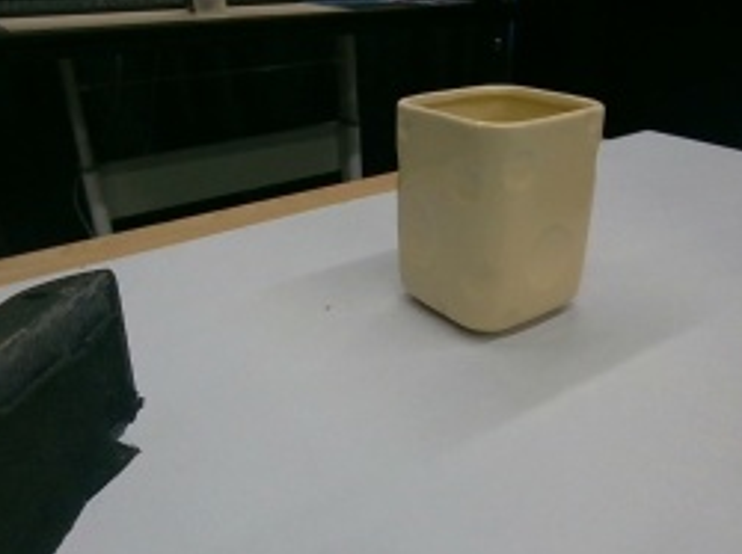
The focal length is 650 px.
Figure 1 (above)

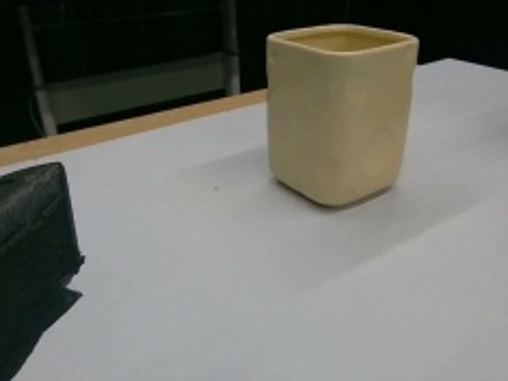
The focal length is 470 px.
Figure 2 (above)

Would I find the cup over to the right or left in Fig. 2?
Right.
